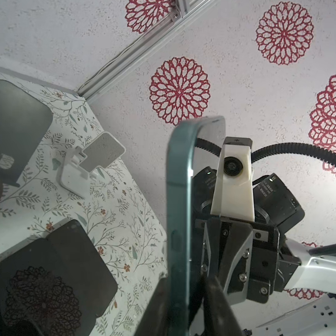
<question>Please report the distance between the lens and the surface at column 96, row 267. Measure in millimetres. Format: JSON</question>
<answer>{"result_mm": 374}</answer>
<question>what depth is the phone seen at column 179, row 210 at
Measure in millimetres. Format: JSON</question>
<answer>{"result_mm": 66}</answer>
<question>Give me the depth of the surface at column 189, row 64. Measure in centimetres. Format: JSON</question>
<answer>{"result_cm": 67.8}</answer>
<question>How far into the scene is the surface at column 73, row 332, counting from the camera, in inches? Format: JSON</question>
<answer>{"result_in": 11.4}</answer>
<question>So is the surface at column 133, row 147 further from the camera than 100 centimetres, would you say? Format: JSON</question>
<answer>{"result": false}</answer>
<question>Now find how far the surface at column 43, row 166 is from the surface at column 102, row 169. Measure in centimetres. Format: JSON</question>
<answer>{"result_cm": 17.5}</answer>
